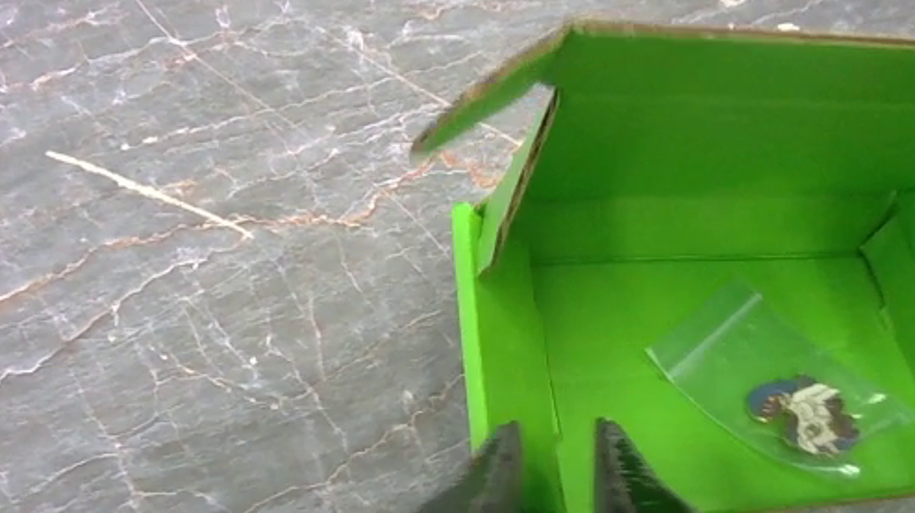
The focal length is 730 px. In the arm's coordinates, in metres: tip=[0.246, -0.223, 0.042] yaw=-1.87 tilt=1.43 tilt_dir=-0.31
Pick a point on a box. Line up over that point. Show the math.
Box: at (817, 169)
Spot straight below the gripper: (545, 489)
Gap right in the image ~ 0.059 m
Gap up in the image ~ 0.061 m
Image right, in the arm's axes = (cos(yaw), sin(yaw)) = (cos(-1.87), sin(-1.87)) = (-0.295, -0.956)
Image up, in the arm's axes = (-sin(yaw), cos(yaw)) = (0.956, -0.295)
Move = gap right * image right + gap up * image up = 0.059 * (-0.295, -0.956) + 0.061 * (0.956, -0.295) = (0.041, -0.074) m
Target = tip + move = (0.246, -0.223) + (0.041, -0.074) = (0.287, -0.297) m
Distance to move = sqrt(0.041**2 + (-0.074)**2) = 0.085 m
Lined up to begin with (within 0.02 m)? 0.085 >= 0.02, so no
